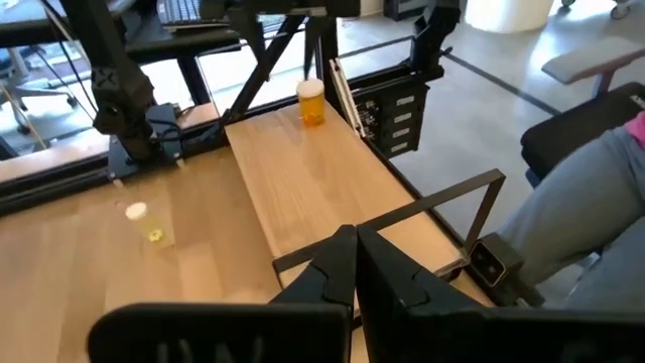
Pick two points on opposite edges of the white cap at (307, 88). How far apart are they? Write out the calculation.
Real size ≈ 4.4 cm
Edges: (296, 88), (324, 88)
Size in the image = 324 − 296 = 28 px
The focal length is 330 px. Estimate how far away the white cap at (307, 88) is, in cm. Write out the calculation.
Distance from the camera = focal length × real size / size in the image = 330 × 4.4 / 28 = 51.9 cm
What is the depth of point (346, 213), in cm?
42.8
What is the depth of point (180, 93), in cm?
208.4
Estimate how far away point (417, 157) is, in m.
1.795
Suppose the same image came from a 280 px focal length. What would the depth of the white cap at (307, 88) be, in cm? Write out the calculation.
Distance from the camera = focal length × real size / size in the image = 280 × 4.4 / 28 = 44.0 cm
